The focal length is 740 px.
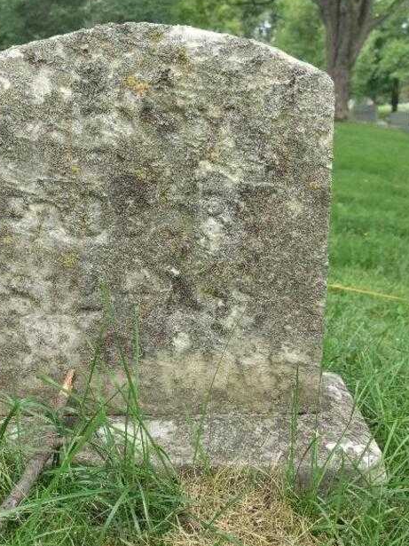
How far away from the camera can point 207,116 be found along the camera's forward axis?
2.07 metres

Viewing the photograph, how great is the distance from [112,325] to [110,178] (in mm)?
430

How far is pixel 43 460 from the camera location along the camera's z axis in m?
1.95

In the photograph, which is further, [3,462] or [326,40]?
[326,40]

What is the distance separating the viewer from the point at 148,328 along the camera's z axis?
219 cm

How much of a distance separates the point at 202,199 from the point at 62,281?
471mm

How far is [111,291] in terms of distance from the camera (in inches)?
85.1

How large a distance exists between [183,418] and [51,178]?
0.82 metres

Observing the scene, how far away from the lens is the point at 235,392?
2259mm

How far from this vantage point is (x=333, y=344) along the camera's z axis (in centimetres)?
307

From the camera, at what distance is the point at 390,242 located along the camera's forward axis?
6.47 meters

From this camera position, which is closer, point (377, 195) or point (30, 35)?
point (377, 195)

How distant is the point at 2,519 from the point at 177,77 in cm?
124

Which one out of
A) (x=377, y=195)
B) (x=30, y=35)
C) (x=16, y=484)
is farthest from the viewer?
(x=30, y=35)

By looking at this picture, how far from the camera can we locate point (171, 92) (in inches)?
81.0

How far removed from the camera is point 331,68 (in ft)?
64.7

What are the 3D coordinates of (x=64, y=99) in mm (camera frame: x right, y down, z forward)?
(-385, -473, 2040)

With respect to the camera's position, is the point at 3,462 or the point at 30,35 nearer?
the point at 3,462

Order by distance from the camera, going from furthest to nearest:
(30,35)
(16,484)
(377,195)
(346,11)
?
(346,11) → (30,35) → (377,195) → (16,484)

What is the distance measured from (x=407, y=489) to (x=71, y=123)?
54.8 inches

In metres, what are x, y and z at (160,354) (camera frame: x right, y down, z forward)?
(-0.13, 0.25, 2.21)

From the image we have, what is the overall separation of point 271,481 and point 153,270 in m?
0.69

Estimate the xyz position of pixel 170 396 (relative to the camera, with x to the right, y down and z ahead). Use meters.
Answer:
(-0.10, 0.38, 2.25)
